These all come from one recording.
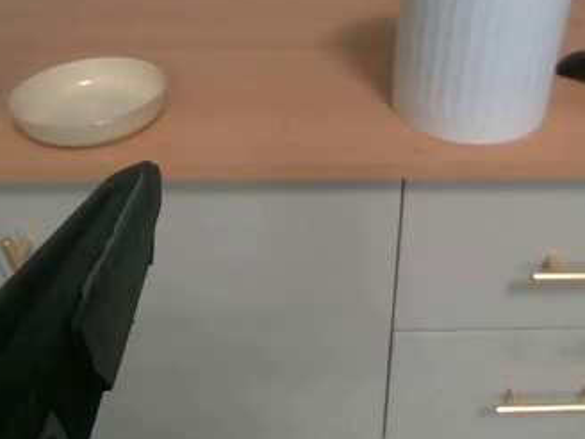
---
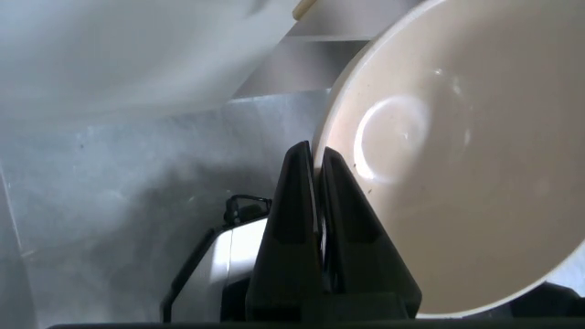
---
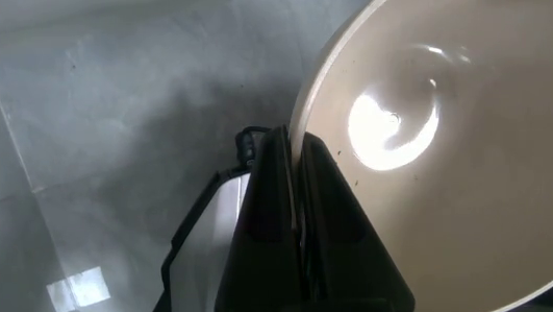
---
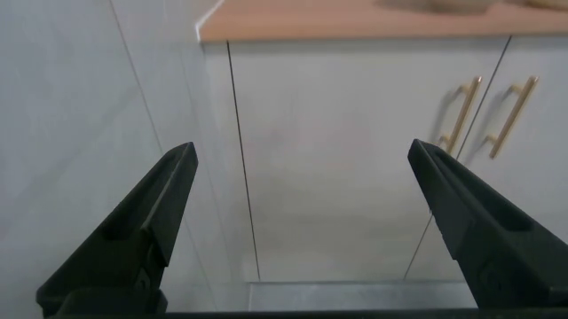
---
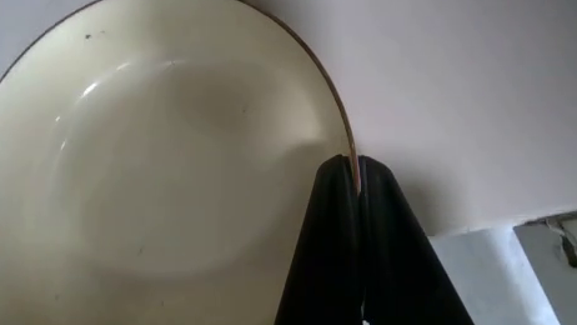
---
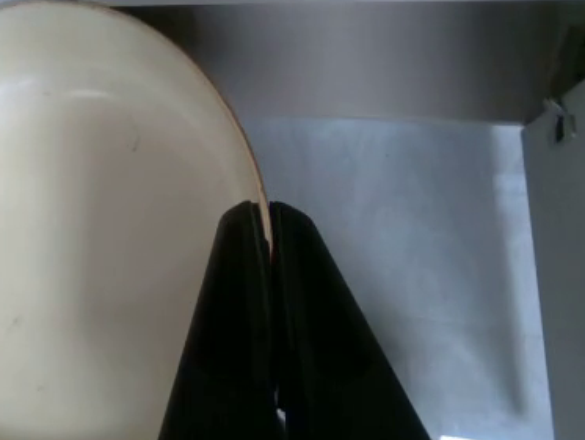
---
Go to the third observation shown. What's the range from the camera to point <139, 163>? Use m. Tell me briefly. The camera is separated from point <139, 163> by 0.621 meters.
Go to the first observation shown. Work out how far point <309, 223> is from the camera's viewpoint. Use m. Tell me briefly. Point <309, 223> has a depth from the camera of 0.528 meters.
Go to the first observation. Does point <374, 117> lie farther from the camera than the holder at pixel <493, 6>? Yes.
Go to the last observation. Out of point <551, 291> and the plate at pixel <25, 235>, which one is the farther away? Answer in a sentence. Comparing the plate at pixel <25, 235> and point <551, 291>, the more distant object is point <551, 291>.
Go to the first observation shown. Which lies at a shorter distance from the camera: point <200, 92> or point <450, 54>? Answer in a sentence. In the depth comparison of point <200, 92> and point <450, 54>, the closer one is point <450, 54>.
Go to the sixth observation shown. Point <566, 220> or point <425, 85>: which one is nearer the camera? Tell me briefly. Depth-wise, of point <566, 220> and point <425, 85>, the nearer is point <566, 220>.
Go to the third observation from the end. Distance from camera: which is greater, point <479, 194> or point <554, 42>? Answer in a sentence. As for point <479, 194> and point <554, 42>, the farther away is point <554, 42>.
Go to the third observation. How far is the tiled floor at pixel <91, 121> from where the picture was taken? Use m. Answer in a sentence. The estimated depth of the tiled floor at pixel <91, 121> from the camera is 0.587 meters.
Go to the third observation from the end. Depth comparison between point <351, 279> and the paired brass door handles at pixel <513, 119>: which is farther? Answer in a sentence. Of point <351, 279> and the paired brass door handles at pixel <513, 119>, the more distant from the viewpoint is point <351, 279>.
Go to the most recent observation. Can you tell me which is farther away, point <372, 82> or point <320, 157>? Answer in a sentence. Out of point <372, 82> and point <320, 157>, the one further from the camera is point <320, 157>.
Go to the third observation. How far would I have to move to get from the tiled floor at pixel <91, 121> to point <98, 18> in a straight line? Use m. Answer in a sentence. Between the tiled floor at pixel <91, 121> and point <98, 18>, the distance is 0.212 meters.
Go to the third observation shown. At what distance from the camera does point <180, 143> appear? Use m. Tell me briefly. The range from the camera to point <180, 143> is 0.634 meters.
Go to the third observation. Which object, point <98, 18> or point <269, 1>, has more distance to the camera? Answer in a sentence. Between point <269, 1> and point <98, 18>, the one that lies farther from the camera is point <269, 1>.
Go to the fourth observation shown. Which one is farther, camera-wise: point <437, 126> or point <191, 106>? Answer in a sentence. Of point <437, 126> and point <191, 106>, the more distant from the viewpoint is point <437, 126>.
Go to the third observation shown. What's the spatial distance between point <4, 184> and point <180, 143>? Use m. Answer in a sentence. In the real scene, point <4, 184> and point <180, 143> are separated by 0.287 meters, point to point.
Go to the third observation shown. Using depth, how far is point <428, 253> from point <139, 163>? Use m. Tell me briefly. Between point <428, 253> and point <139, 163>, the distance is 0.567 meters.
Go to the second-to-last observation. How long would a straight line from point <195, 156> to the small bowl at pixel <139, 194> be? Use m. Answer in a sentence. Going straight from point <195, 156> to the small bowl at pixel <139, 194> covers 0.029 meters.
